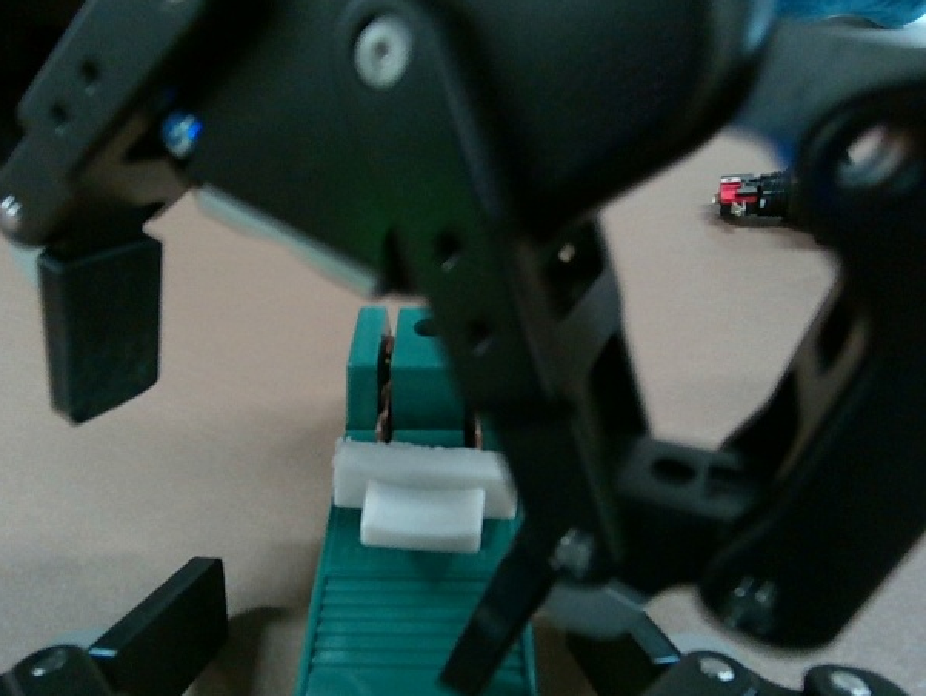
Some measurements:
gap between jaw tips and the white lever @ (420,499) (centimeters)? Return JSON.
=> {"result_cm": 6.0}
